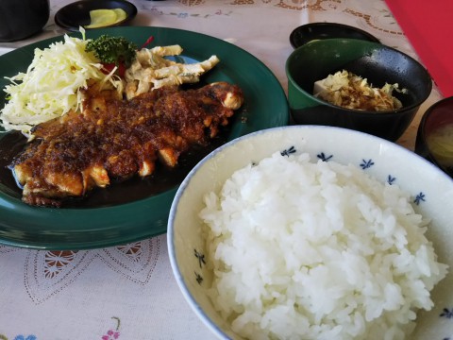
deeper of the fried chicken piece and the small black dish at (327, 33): small black dish
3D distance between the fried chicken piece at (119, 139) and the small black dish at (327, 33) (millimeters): 245
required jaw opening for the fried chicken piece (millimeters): 68
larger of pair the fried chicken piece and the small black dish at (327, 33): fried chicken piece
